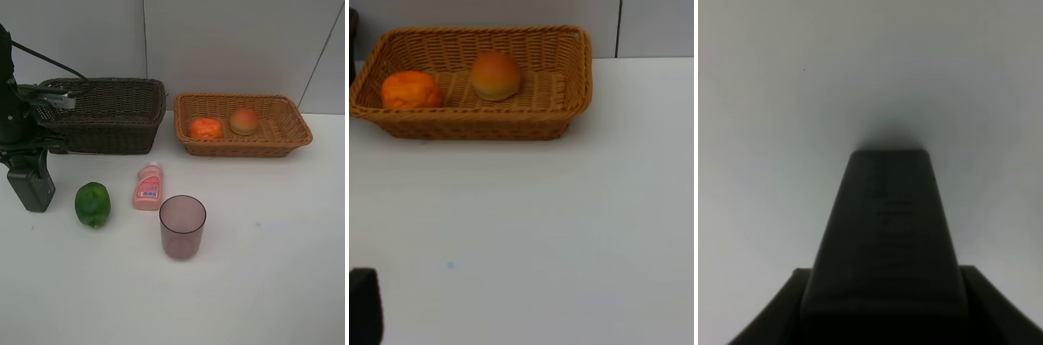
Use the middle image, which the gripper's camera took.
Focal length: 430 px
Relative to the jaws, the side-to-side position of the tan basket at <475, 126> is 69 millimetres to the left.
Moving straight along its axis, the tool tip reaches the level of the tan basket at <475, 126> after 398 millimetres.
